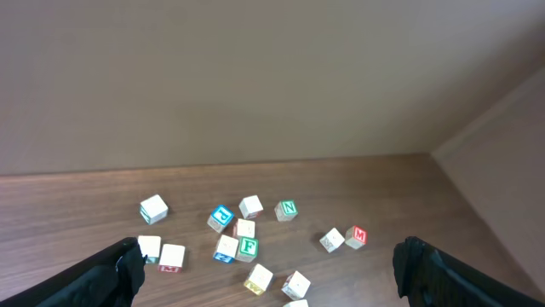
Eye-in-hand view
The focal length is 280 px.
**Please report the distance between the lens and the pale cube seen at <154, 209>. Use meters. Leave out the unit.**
0.434

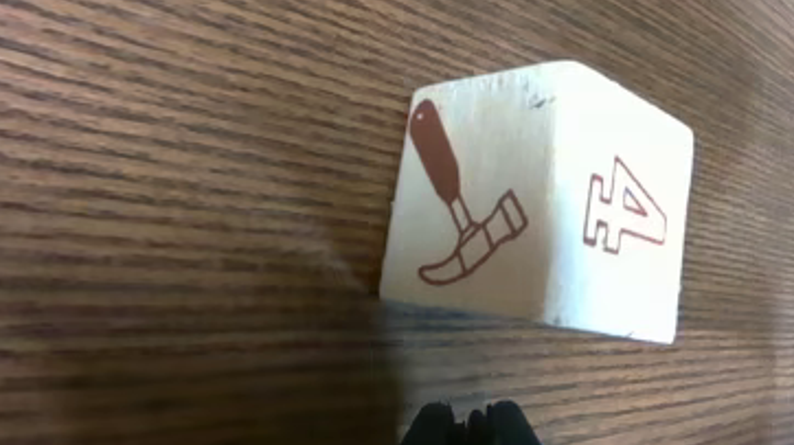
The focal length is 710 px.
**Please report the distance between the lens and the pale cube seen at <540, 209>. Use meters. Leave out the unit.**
0.080

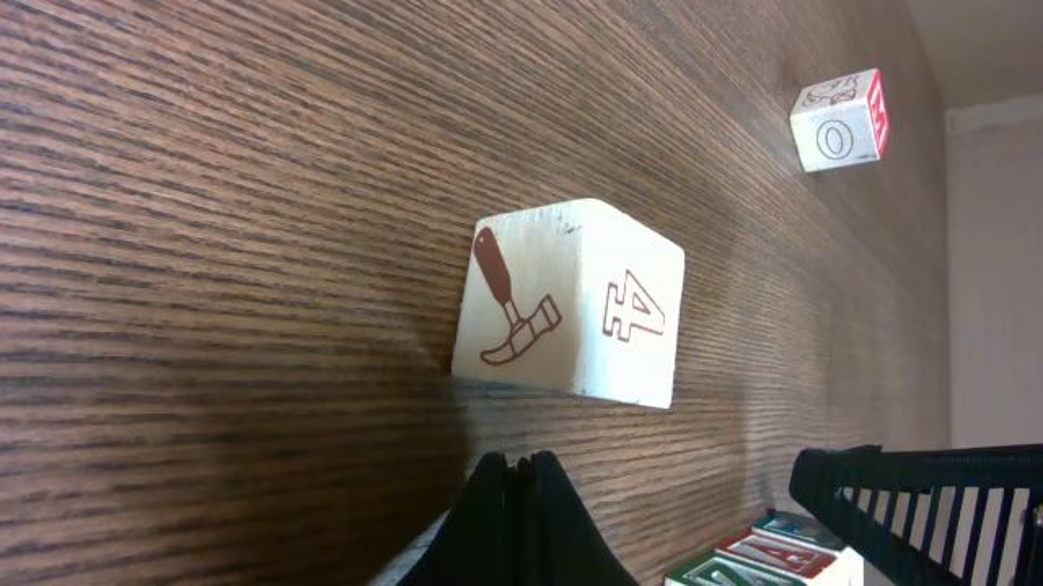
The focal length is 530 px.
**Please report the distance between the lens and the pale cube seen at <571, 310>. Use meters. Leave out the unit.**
0.079

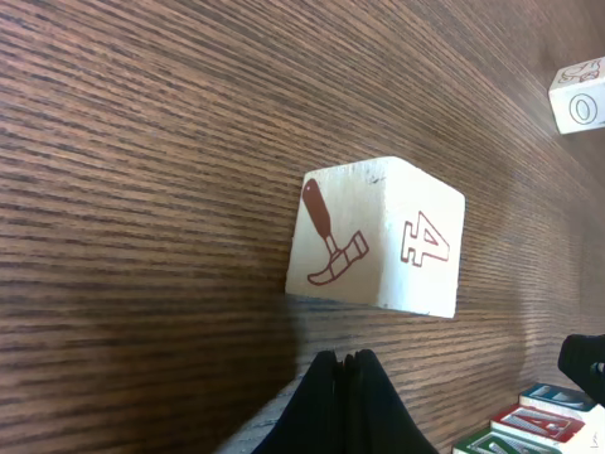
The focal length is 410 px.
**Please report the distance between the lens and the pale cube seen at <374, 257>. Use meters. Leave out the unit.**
0.081

